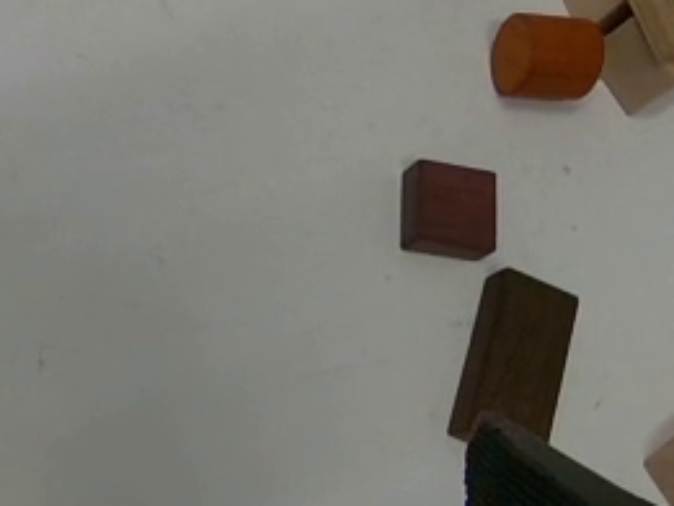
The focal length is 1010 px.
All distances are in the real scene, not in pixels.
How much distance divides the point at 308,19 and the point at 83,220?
112 millimetres

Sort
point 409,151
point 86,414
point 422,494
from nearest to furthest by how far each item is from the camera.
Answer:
point 86,414
point 422,494
point 409,151

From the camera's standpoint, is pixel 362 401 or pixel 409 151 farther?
pixel 409 151

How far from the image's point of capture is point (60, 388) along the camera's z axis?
0.969 ft

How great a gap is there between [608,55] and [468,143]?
7.0 cm

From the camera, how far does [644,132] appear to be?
0.406 meters

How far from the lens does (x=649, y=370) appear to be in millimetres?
376

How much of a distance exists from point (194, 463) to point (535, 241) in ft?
0.490

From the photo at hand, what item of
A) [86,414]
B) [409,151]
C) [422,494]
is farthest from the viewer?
[409,151]

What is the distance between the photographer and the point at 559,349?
1.145ft

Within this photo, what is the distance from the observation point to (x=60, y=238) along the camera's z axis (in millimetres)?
309

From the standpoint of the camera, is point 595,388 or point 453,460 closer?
point 453,460

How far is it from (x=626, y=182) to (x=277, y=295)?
0.487 feet

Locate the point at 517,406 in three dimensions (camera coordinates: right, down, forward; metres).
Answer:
(0.058, 0.051, 0.338)

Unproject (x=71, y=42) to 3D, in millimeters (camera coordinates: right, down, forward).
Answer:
(-88, -69, 329)

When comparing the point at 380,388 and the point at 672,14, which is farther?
the point at 672,14

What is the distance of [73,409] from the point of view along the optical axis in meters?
0.295

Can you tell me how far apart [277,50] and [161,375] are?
12.3 cm

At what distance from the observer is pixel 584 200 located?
0.387 meters

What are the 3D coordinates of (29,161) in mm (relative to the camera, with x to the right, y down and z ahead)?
(-97, -29, 312)

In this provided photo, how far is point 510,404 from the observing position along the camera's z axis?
337 mm

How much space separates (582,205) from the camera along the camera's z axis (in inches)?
15.19

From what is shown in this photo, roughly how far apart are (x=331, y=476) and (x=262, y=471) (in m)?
0.023
